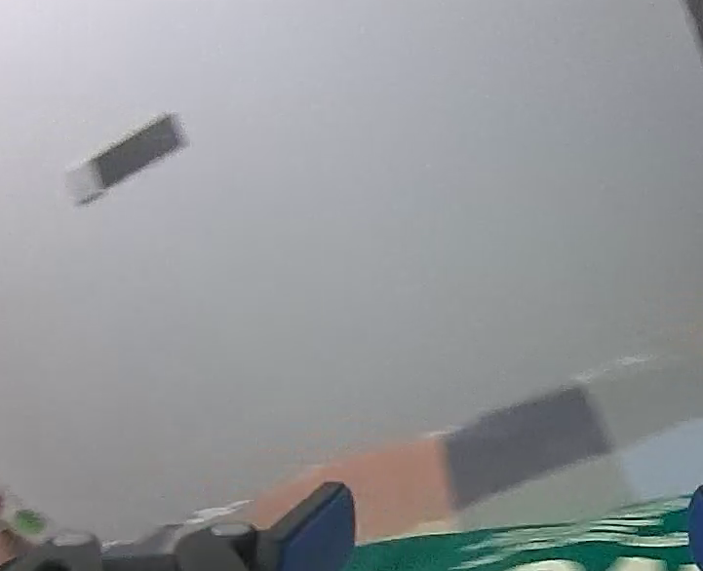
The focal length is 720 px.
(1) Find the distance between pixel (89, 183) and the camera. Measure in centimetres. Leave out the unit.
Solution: 175
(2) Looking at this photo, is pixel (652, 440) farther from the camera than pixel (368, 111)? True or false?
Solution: False
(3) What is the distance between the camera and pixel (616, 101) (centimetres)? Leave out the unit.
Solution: 156
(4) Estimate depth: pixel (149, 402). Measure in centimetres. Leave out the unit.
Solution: 189
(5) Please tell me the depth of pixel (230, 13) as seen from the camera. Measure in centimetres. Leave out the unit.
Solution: 161
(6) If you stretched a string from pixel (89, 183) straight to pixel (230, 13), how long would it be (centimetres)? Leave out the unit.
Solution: 55
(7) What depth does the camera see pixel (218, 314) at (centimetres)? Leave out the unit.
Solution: 180
